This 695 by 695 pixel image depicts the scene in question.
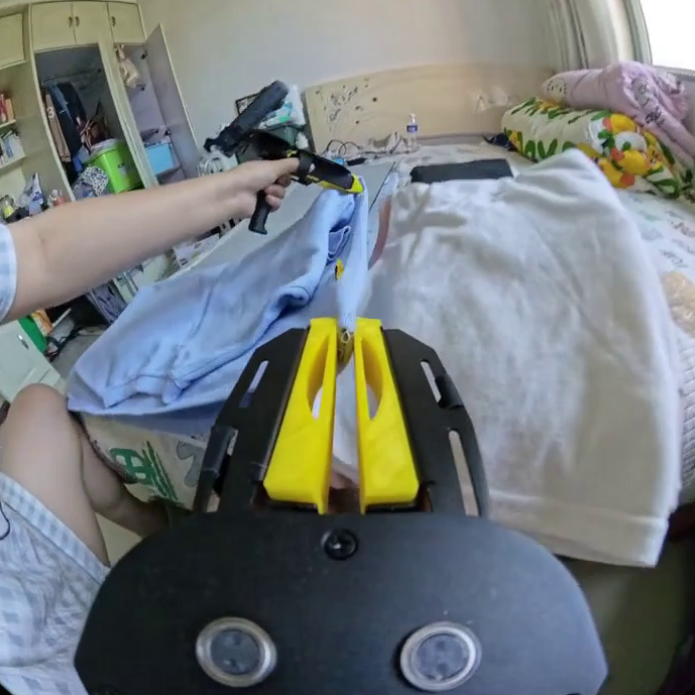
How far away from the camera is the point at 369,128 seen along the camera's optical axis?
2061 millimetres

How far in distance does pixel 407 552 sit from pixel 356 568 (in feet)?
0.033

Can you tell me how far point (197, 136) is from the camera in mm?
2238

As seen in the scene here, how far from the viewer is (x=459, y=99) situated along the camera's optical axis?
5.794ft

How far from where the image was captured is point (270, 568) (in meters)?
0.045

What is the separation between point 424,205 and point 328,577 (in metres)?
0.442

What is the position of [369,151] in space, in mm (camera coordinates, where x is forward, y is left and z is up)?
(1834, -163, 1446)

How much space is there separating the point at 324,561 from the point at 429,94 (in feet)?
9.386

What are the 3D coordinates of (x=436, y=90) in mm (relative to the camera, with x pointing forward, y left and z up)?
(1755, -750, 2147)

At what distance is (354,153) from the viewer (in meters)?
1.850

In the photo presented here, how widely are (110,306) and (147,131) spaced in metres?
1.974

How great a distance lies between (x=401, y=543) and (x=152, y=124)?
3.751m

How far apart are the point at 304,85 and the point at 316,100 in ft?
0.638

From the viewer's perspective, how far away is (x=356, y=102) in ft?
6.333

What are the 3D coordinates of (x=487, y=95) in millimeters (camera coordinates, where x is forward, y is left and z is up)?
(1684, -1200, 2123)

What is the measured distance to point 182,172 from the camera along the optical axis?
8.447 feet

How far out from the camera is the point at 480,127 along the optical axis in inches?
74.08

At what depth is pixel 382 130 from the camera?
2.057 meters
